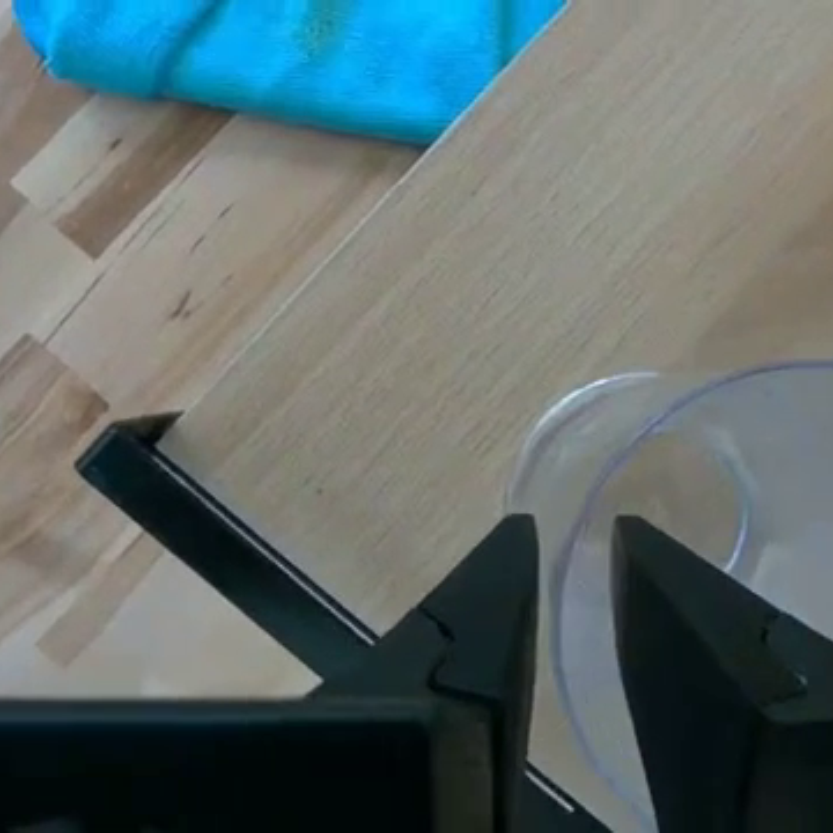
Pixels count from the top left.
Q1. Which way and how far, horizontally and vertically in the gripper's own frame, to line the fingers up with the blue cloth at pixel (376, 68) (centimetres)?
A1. left: 6.6 centimetres, up: 8.6 centimetres

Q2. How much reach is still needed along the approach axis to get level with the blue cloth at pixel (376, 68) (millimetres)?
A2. 226 millimetres

